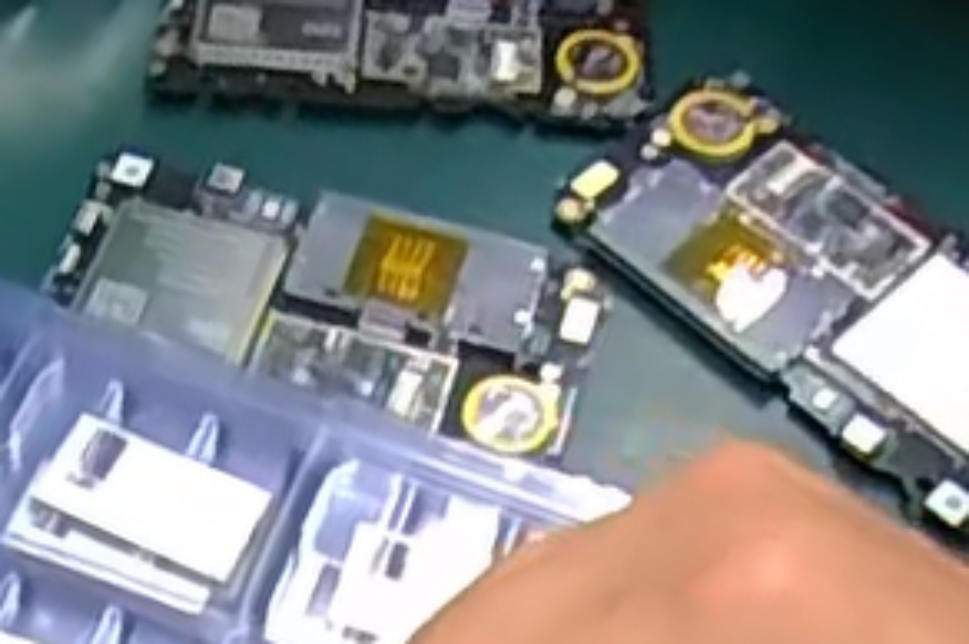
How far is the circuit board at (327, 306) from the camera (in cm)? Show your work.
Edge pixels: (80, 204), (584, 370)
Physical span ≈ 12.3 cm
Span in the image = √((584 - 80)² + (370 - 204)²) = 531 px
Focal length ≈ 1930 px
Depth = focal length · physical span / span in the image = 1930 · 12.3 / 531 = 44.7 cm
